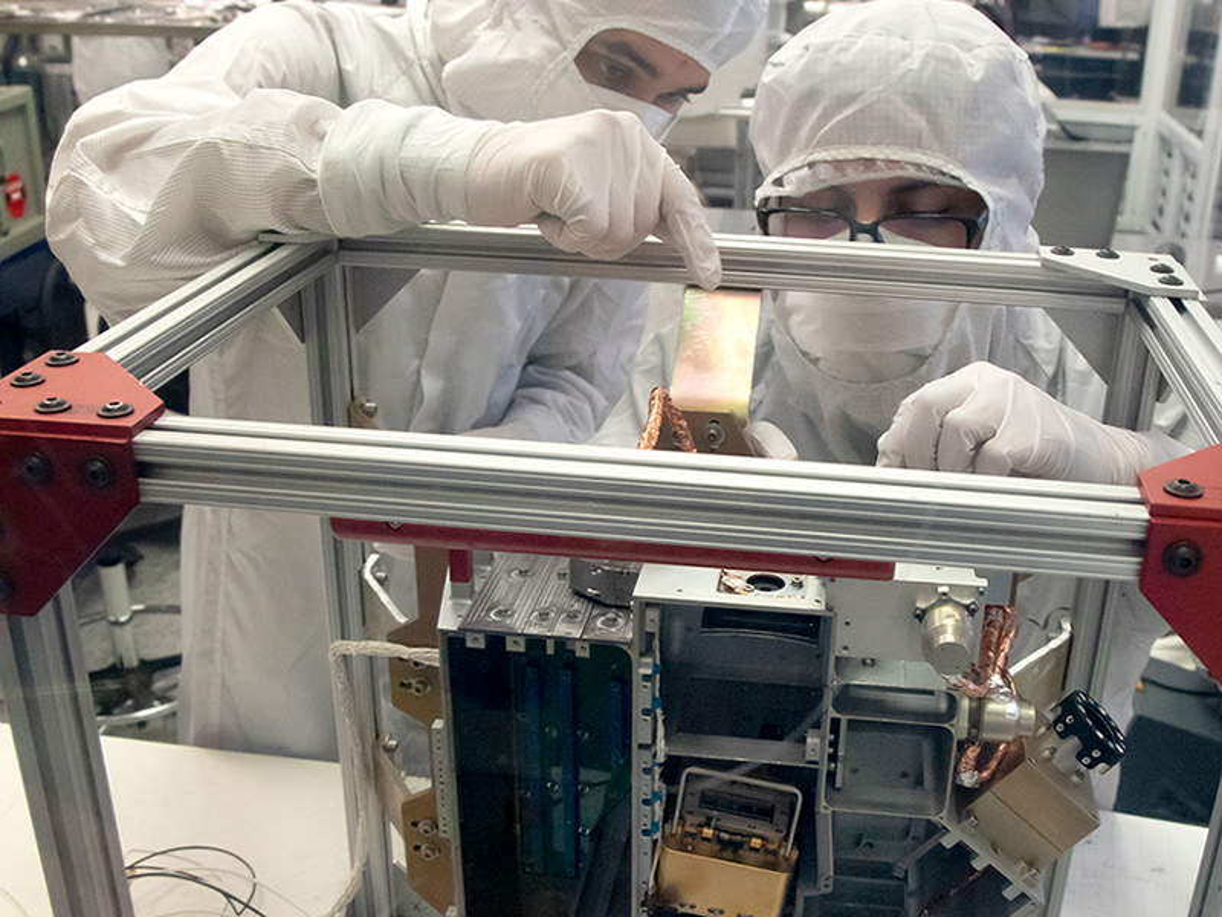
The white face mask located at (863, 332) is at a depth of 114.2 centimeters.
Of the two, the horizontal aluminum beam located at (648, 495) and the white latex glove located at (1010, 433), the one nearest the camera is the horizontal aluminum beam.
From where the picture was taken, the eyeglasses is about 114.0 centimeters away.
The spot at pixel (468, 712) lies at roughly 89.1 centimeters from the camera.
